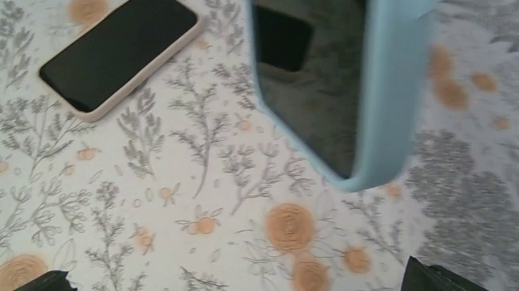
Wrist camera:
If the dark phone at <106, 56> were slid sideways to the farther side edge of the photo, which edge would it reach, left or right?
right

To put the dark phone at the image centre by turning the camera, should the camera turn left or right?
left

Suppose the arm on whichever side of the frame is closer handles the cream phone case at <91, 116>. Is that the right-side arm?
no

